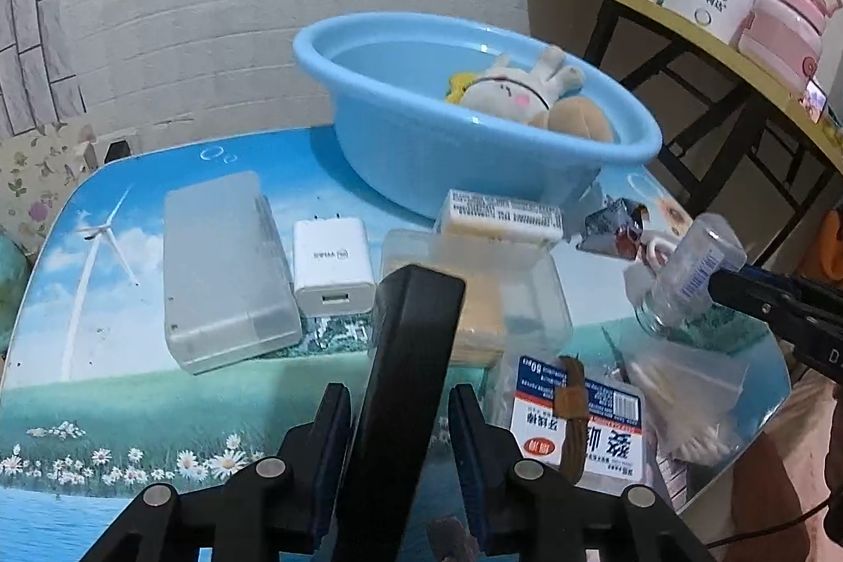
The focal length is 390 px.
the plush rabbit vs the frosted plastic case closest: the frosted plastic case
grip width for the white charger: 4cm
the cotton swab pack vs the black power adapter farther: the cotton swab pack
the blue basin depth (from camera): 20cm
